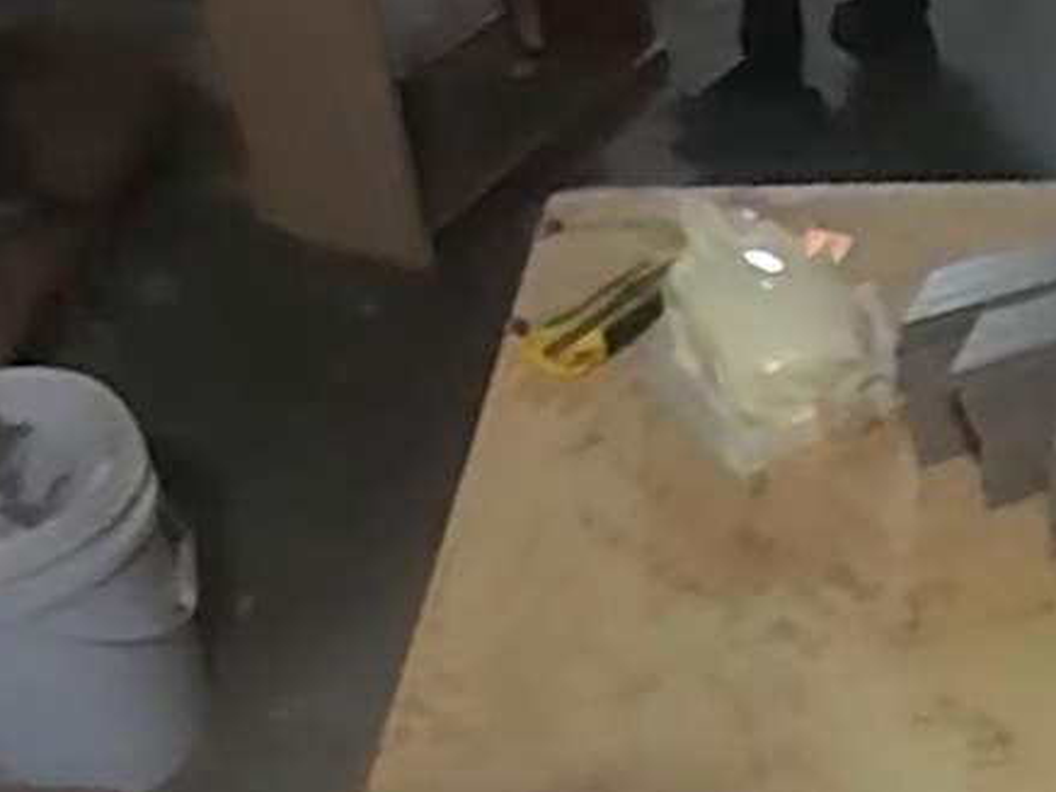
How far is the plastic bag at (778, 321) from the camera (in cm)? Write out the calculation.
Edge pixels: (750, 209), (750, 474)
True span ~ 13.7 cm
Apparent span = 474 - 209 = 265 px
Focal length ~ 1760 px
Distance from the camera = focal length * true span / apparent span = 1760 * 13.7 / 265 = 91.0 cm
